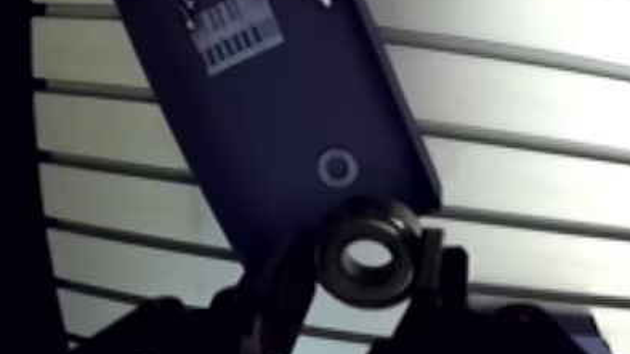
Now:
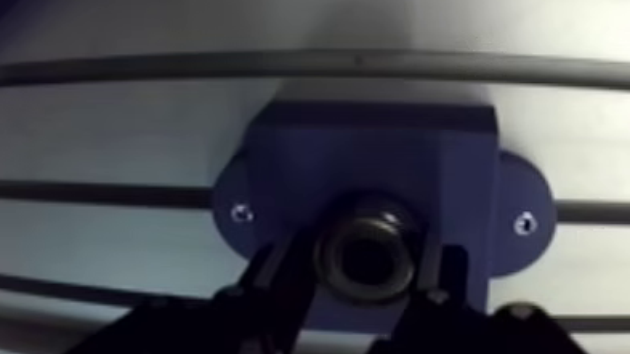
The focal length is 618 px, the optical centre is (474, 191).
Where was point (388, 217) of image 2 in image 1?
moved
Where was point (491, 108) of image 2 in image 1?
[593, 318]
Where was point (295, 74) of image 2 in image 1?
[498, 293]
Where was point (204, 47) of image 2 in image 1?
hidden
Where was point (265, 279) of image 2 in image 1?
on the gripper
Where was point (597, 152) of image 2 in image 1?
out of view
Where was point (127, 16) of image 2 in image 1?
hidden
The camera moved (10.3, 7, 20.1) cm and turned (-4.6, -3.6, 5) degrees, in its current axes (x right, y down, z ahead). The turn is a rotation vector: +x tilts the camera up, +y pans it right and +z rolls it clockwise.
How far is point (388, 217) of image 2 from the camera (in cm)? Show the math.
Same point in image 1: it moved, so can't triangulate
Estimated depth ≈ 17.5 cm
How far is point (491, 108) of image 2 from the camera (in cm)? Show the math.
Same point in image 1: (593, 318)
Lens distortion: small
With the camera's turn undone = (593, 318) rotated by (4.6, 3.6, -5) degrees = (641, 256)
Parallax in x = 641 - 491 = 150 px
Pixels from centre = 641 - 474 = 167 px
Depth = (focal length · move right - pixels from centre · move ahead) / parallax = (618 · 10.3 - 167 · 20.1) / 150 = (6365.4 - 3356.7) / 150 = 3008.7 / 150 = 20.1 cm
